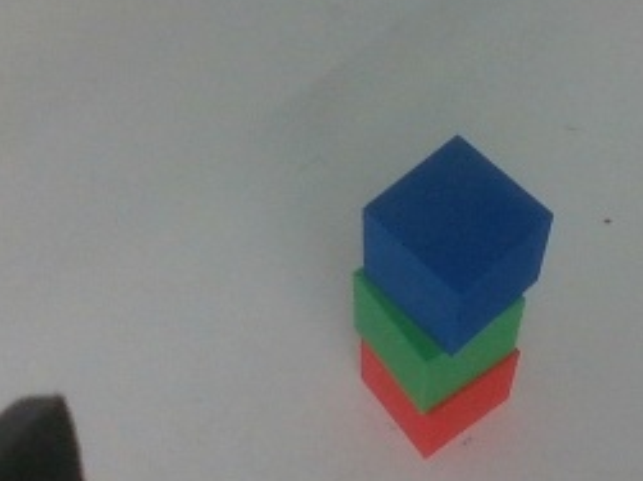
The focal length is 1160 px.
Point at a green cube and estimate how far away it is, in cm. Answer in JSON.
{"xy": [431, 369], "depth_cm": 44.8}
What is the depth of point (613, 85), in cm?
66.4
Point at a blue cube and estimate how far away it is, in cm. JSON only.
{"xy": [459, 226], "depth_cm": 41.6}
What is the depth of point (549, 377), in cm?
55.6
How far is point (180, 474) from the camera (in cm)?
53.3
